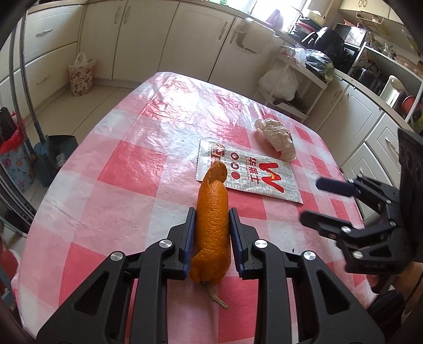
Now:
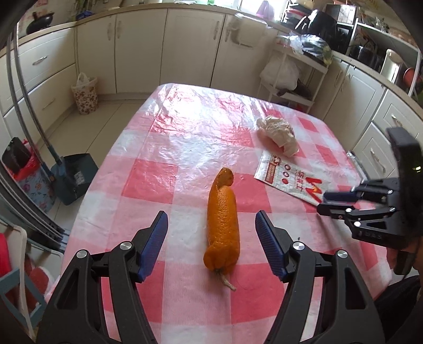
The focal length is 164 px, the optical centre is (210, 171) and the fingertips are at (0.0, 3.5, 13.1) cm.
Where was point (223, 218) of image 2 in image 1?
[214, 219]
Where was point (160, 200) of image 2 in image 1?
[142, 191]
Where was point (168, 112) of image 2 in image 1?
[163, 98]
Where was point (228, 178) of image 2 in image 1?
[221, 173]
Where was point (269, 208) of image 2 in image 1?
[265, 214]
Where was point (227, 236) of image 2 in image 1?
[218, 242]
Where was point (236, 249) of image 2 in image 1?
[227, 258]
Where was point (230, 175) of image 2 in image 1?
[224, 171]
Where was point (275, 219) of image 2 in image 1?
[270, 227]
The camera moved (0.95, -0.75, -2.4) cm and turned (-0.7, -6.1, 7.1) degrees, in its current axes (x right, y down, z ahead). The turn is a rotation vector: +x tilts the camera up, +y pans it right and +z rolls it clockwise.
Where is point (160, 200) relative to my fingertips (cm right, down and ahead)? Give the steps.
Match in image 1: (142, 191)
Lens distortion: small
Corrected for the turn = (142, 191) rotated by (0.7, 6.1, -7.1) degrees = (164, 195)
Shift in y = 195 − 200 = -5 px, too small to triangulate
Depth ≈ 15.4 cm
Right of the camera ≈ -4.9 cm
Down from the camera ≈ 2.8 cm
From the fingertips = (right, down, depth) − fingertips = (-4.9, 2.8, 15.4) − (0.0, 3.5, 13.1) = (-4.9, -0.7, 2.3) cm
Between the fingers? no
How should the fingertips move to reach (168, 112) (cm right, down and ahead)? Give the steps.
Match in image 1: (163, 98)
Lens distortion: too large to triangulate
Depth ≈ 26.6 cm
Right of the camera ≈ -7.3 cm
Down from the camera ≈ -10.5 cm
From the fingertips = (right, down, depth) − fingertips = (-7.3, -10.5, 26.6) − (0.0, 3.5, 13.1) = (-7.3, -14.0, 13.5) cm
Between the fingers? no
